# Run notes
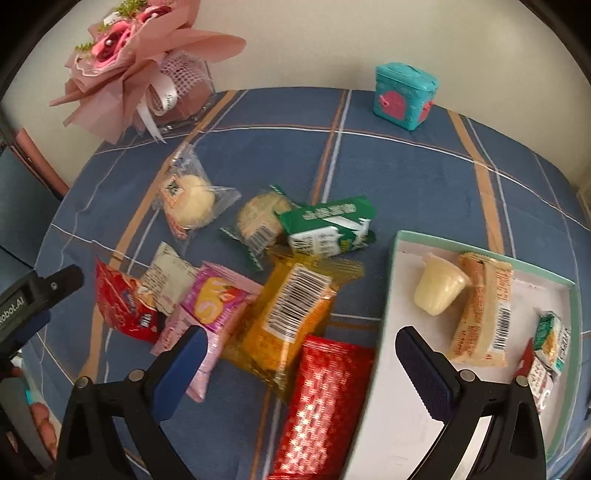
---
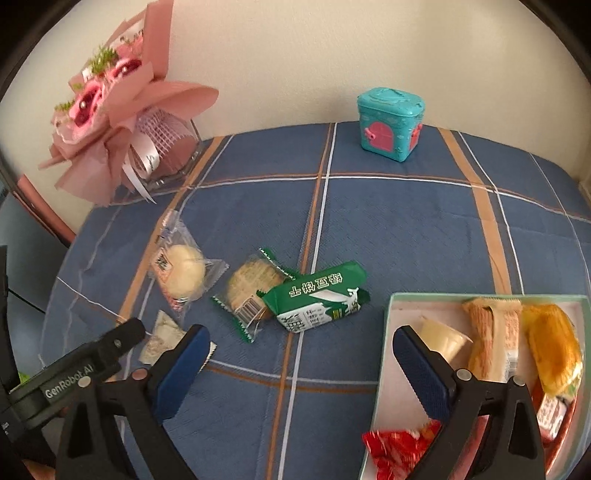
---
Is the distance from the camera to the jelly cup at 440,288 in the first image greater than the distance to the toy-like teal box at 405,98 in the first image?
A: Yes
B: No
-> B
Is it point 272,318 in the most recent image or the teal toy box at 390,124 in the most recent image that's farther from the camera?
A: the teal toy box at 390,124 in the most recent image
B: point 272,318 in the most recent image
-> A
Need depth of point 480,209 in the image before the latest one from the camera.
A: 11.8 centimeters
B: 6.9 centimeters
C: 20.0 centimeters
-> C
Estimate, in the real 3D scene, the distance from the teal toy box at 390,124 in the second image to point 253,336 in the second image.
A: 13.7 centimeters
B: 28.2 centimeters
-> B
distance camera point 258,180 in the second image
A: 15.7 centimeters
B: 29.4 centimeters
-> B
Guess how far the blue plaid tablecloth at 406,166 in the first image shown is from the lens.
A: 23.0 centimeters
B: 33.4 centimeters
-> A
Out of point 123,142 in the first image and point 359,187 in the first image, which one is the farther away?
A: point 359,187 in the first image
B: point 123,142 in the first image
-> B
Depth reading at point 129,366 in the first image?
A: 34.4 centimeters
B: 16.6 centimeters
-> B
